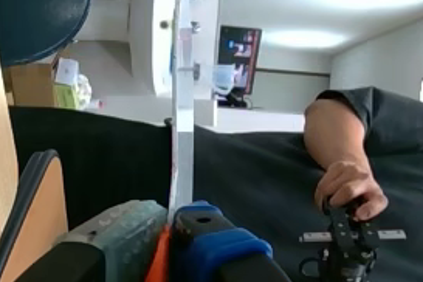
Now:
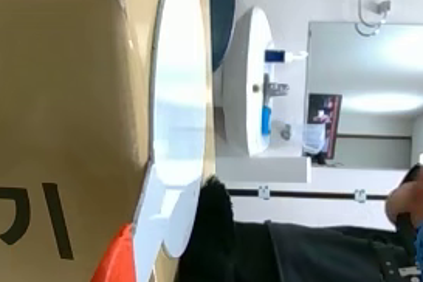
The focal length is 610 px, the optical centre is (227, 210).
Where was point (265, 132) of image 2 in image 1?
[173, 71]
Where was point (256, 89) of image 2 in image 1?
[164, 25]
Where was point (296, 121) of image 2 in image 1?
[206, 61]
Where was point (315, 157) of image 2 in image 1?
[225, 97]
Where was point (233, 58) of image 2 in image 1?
out of view
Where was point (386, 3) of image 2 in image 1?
out of view
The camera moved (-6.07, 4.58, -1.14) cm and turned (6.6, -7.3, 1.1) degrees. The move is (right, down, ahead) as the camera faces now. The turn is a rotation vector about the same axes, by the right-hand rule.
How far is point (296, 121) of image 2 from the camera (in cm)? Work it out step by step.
In image 1: (206, 61)
Lens distortion: small
Corrected for the turn = (206, 61) rotated by (-6.6, 7.3, -1.1) degrees = (281, 133)
Parallax in x = 281 − 296 = -15 px
Pixels from centre = 281 − 227 = 54 px
Depth = (focal length × move right − pixels from centre × move ahead) / parallax = (610 × (-6.07) − 54 × (-1.14)) / (-15) = (-3702.7 − (-61.56)) / (-15) = -3641.14 / (-15) = 242.7 cm
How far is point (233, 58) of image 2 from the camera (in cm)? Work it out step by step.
In image 1: out of view, so can't triangulate
Depth by eye ≈ 220.2 cm
